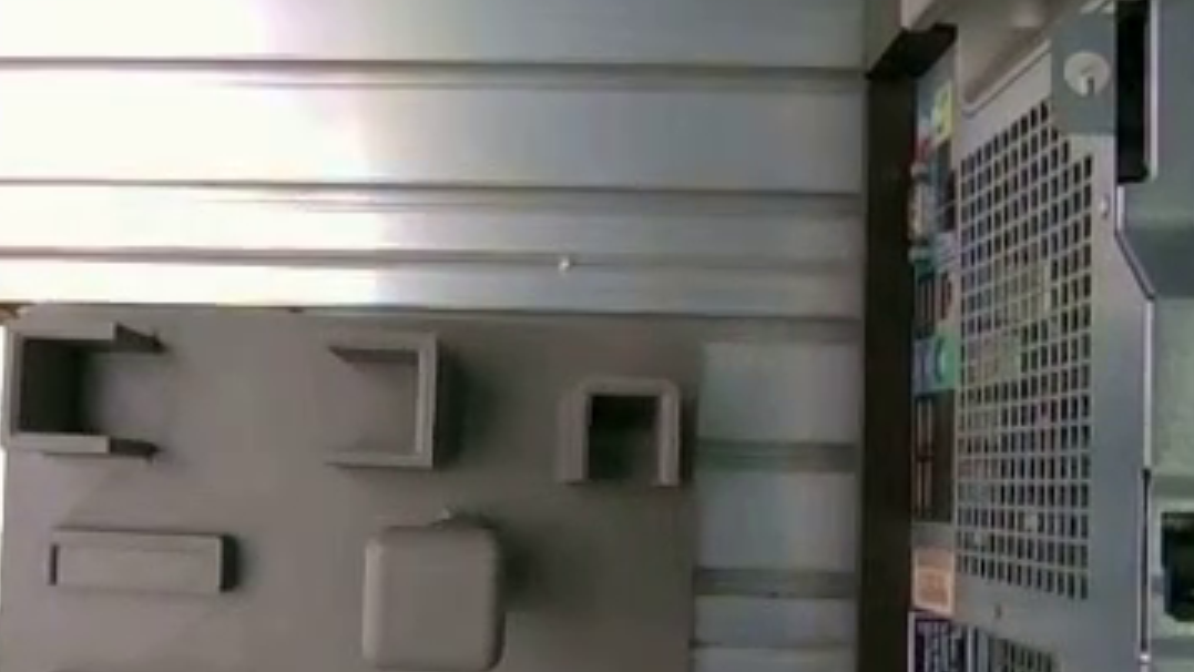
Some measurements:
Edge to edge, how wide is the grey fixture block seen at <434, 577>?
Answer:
around 29 mm
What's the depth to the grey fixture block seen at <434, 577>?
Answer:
around 272 mm
